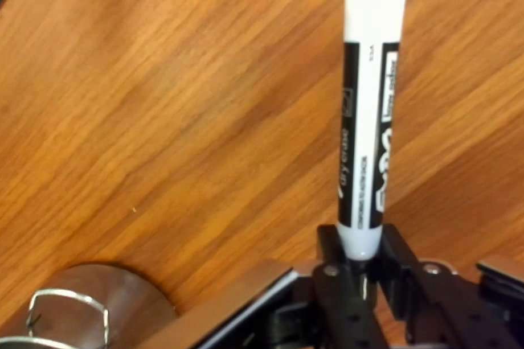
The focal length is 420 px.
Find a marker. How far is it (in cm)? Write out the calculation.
Position in the image: (364, 141)
Opposite edges: (341, 129), (391, 131)
Size in the image = sqrt((391 - 341)^2 + (131 - 129)^2) = 50 px
Real size: about 1.5 cm
Distance from the camera = focal length * real size / size in the image = 420 * 1.5 / 50 = 12.6 cm
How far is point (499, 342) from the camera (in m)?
0.09
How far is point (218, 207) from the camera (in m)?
0.22
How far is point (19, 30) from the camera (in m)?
0.19
